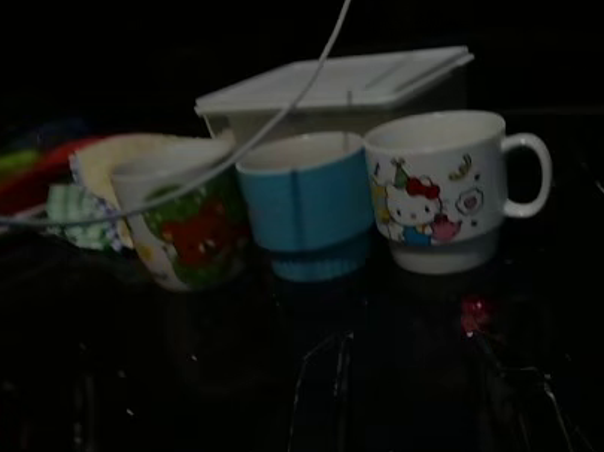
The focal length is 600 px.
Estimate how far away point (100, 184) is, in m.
0.502
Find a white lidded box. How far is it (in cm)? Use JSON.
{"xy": [334, 90], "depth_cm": 42.0}
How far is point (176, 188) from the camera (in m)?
0.377
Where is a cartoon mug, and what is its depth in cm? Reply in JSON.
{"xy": [445, 190], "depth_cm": 33.6}
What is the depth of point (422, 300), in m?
0.347
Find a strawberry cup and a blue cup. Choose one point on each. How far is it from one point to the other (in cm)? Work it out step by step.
Strawberry cup: at (179, 224), depth: about 38.3 cm
Blue cup: at (310, 205), depth: about 36.3 cm
Offset across the image: about 8.7 cm
Depth offset = 38.3 - 36.3 = 2.0 cm
Distance = sqrt(offset across the image^2 + depth offset^2) = sqrt(8.7^2 + 2.0^2) = 8.9 cm
